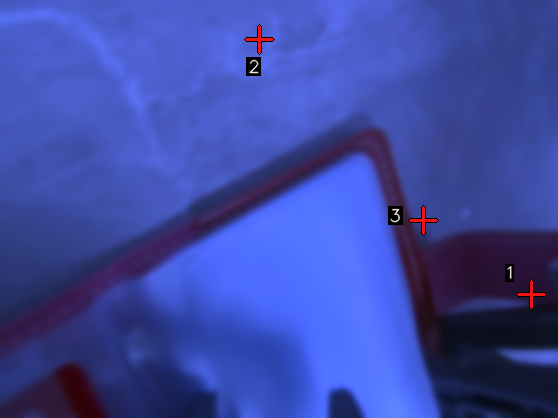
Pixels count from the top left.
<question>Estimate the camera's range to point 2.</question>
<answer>Its depth is about 115 millimeters.</answer>
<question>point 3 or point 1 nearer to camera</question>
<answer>Point 1 is nearer the lens.</answer>
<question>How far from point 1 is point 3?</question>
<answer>Around 38 millimeters, point to point.</answer>
